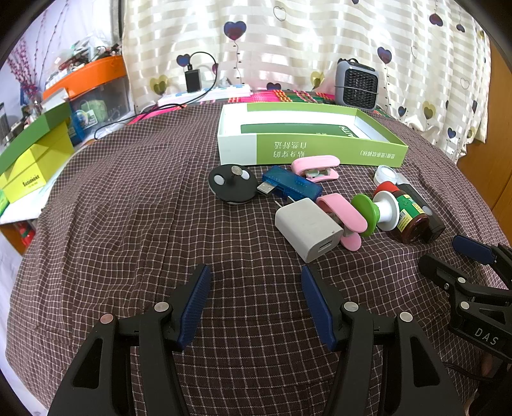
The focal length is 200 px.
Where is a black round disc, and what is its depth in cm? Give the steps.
Position in the image: (232, 184)
Edge pixels: (208, 178), (256, 188)
Size in pixels = sqrt((256 - 208)**2 + (188 - 178)**2) = 49 px
Real size ~ 4.3 cm
Distance = focal length * real size / size in pixels = 200 * 4.3 / 49 = 17.6 cm
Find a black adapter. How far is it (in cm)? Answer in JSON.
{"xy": [193, 81], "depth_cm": 41.7}
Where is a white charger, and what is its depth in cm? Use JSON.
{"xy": [307, 228], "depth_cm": 12.4}
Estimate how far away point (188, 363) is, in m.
0.083
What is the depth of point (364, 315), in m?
0.065
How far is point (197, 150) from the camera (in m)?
0.232
